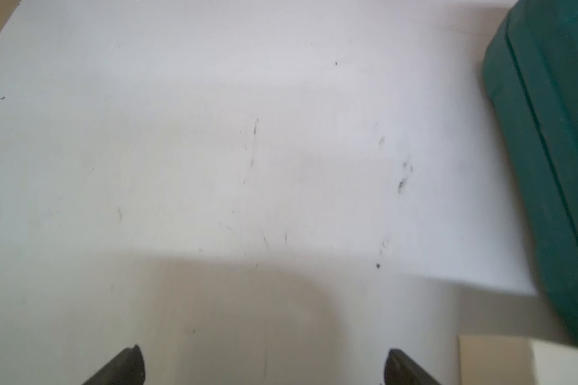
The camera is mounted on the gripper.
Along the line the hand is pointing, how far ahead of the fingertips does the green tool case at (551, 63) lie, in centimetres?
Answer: Approximately 8.0 cm.
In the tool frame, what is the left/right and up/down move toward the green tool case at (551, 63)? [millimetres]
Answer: It's 143 mm right and 97 mm up.
